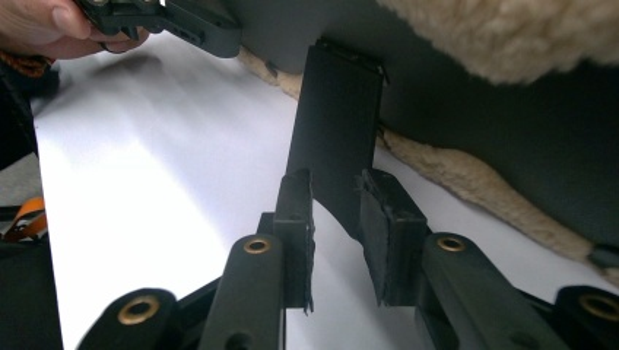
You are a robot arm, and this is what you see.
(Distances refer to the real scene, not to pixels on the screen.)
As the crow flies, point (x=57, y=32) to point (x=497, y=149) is 26.5 cm.
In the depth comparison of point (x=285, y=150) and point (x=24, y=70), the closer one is point (x=285, y=150).
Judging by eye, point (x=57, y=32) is 20.7 cm from the camera.
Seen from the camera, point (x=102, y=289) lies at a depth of 15.0 cm.
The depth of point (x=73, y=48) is 23.6 cm.
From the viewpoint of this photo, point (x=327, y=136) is 12.9 cm away.
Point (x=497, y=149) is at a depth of 11.7 cm.
